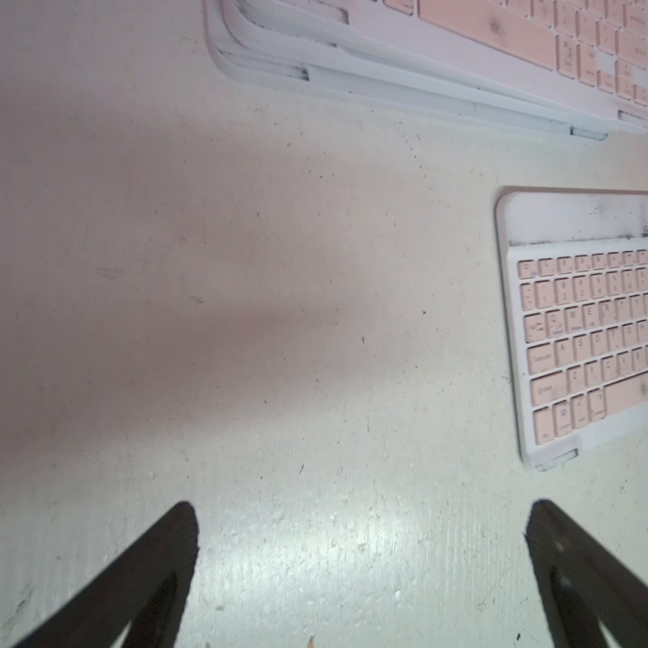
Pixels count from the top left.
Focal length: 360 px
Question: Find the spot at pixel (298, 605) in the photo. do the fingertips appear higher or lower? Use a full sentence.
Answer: The fingertips are higher in the photo.

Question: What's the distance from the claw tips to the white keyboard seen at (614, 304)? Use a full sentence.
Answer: The Euclidean distance from the gripper fingertips to the white keyboard seen at (614, 304) is 9.3 inches.

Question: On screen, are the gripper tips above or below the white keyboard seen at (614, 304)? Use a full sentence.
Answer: In the picture, the gripper tips are below the white keyboard seen at (614, 304).

